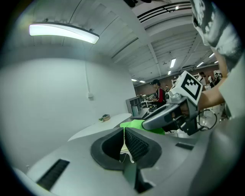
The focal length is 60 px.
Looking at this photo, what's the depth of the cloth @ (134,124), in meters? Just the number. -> 0.157
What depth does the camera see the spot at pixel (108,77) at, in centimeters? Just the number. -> 159.9
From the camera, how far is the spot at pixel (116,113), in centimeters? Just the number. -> 157.0
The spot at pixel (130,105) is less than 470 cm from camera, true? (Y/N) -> Y
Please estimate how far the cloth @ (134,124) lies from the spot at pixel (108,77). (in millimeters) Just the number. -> 1663
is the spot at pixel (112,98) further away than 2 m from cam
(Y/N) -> N
